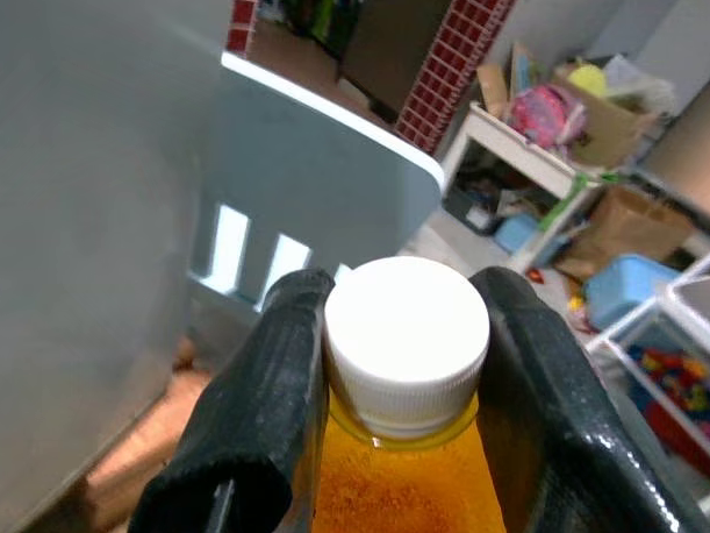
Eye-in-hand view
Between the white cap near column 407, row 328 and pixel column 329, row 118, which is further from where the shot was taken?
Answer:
Pixel column 329, row 118
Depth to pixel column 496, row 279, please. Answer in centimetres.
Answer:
8.8 centimetres
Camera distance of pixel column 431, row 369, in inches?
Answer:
2.8 inches
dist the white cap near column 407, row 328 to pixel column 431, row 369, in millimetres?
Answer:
8 millimetres
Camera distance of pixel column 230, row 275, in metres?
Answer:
0.627 metres
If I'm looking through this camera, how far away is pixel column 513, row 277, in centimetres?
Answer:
9.0 centimetres
